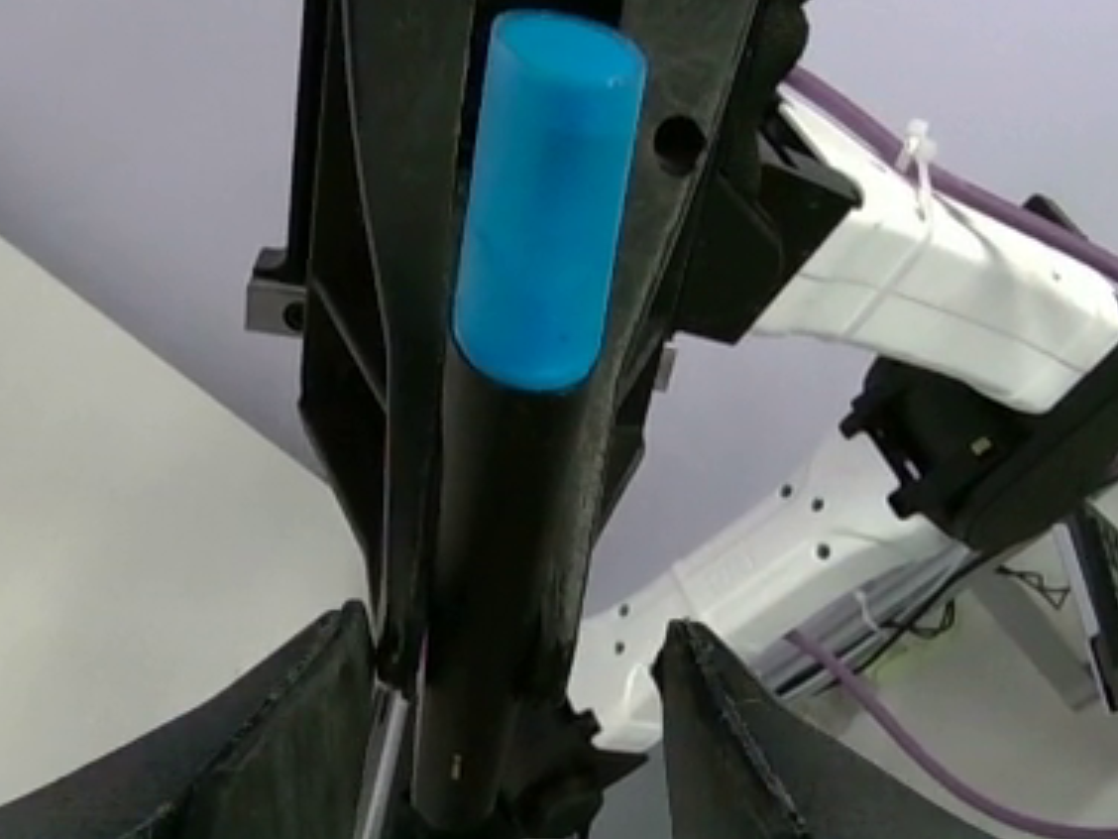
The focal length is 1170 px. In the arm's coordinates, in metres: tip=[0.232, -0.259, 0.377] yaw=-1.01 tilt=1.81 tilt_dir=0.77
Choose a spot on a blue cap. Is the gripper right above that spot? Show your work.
Blue cap: pixel (560, 108)
Spot straight below the gripper: (514, 642)
Gap right in the picture ≈ -0.040 m, after correcting for the viewing angle (in raw pixels, the point is right of the landing spot)
Gap up in the picture ≈ -0.008 m, after correcting for the viewing angle (in raw pixels, the point is above the landing spot)
Picture right, in the arm's axes = (cos(yaw), sin(yaw)) = (cos(-1.01), sin(-1.01)) = (0.532, -0.847)
Picture up, in the arm's axes = (-sin(yaw), cos(yaw)) = (0.847, 0.532)
Move = gap right × picture right + gap up × picture up = -0.040 × (0.532, -0.847) + (-0.008) × (0.847, 0.532) = (-0.028, 0.030) m
Goal = tip + move = (0.232, -0.259) + (-0.028, 0.030) = (0.204, -0.229) m
Distance to move = √((-0.028)² + 0.030²) = 0.041 m
Lined up (within 0.02 m)? 0.041 ≥ 0.02, so no
